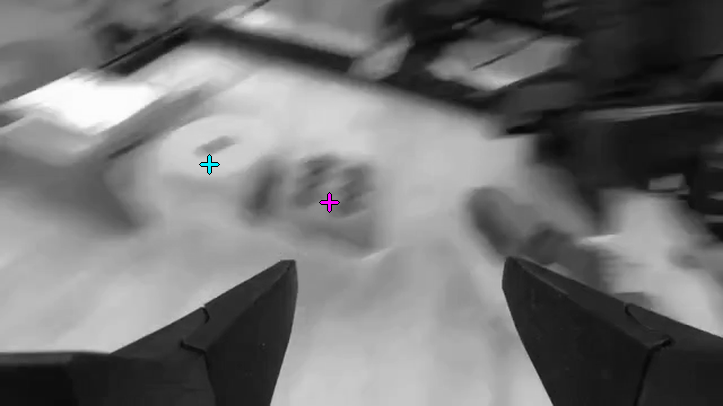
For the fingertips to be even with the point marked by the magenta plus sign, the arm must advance 144 millimetres.
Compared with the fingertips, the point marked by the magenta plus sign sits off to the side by 35 millimetres to the left.
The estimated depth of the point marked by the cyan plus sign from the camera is 258 millimetres.
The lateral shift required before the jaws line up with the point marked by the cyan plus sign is 120 millimetres to the left.
